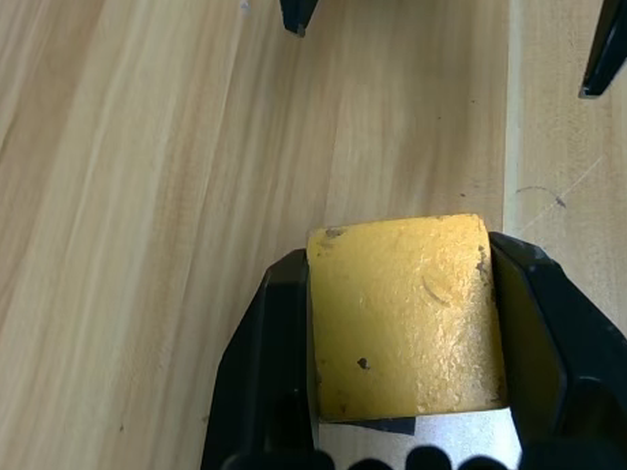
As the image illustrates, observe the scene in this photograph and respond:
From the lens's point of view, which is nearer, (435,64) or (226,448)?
(226,448)

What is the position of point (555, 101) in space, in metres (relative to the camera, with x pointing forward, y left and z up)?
(0.255, -0.117, 0.064)

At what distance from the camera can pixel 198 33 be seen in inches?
10.87

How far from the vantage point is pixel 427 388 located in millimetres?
113

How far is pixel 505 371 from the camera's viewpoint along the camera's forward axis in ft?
0.367

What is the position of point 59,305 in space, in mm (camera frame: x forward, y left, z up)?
(245, 115, -32)

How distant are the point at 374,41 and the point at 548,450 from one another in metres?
0.242

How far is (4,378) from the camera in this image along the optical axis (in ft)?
0.776

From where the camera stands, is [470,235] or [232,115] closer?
[470,235]

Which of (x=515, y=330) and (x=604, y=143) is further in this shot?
(x=604, y=143)

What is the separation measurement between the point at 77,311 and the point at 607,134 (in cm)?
25.9

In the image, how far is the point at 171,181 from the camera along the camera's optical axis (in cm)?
25.7

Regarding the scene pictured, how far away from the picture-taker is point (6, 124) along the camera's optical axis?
0.269 m

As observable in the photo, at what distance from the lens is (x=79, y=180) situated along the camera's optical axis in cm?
26.0

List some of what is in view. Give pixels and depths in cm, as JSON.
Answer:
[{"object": "yellow block", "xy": [401, 318], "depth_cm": 11.7}]

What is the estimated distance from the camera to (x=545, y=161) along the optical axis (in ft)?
0.811

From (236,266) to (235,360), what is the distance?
15.4cm

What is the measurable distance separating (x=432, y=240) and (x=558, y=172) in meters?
0.156
